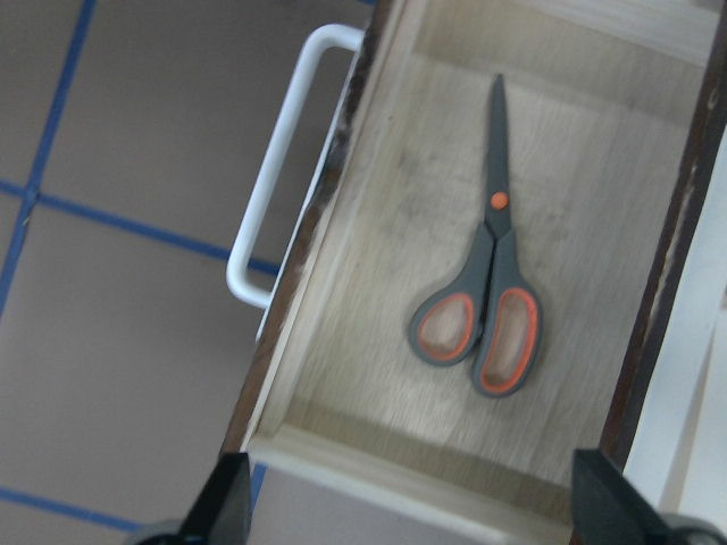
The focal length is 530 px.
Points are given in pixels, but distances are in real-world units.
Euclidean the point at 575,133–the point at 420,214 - 10.7 cm
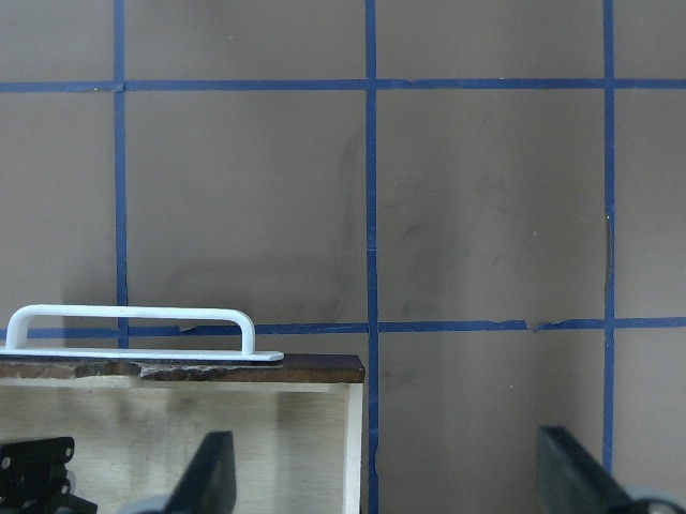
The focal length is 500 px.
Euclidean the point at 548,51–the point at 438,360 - 32.6 cm
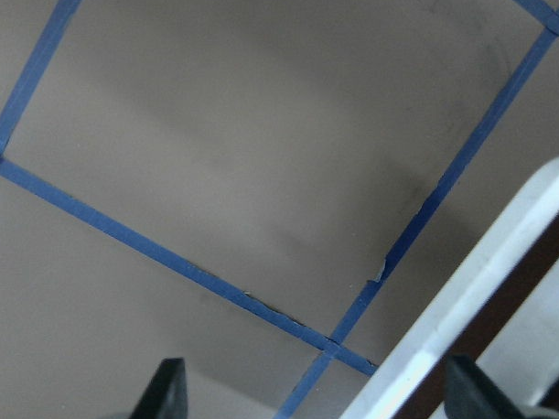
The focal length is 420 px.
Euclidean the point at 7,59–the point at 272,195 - 16.5 cm
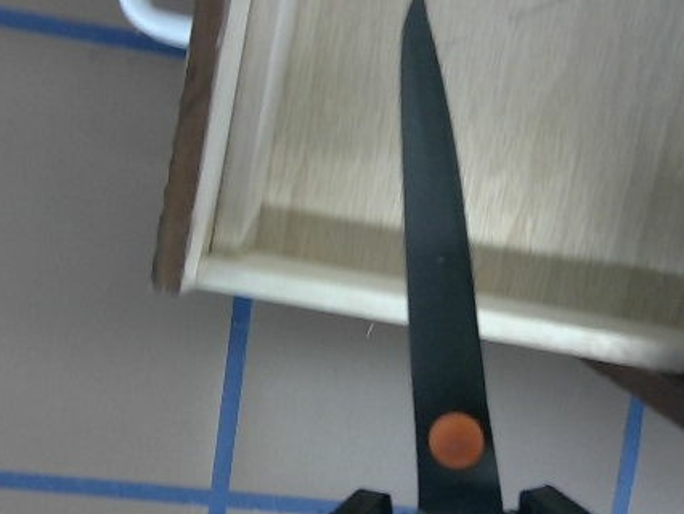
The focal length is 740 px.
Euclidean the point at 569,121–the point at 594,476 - 24.1 cm
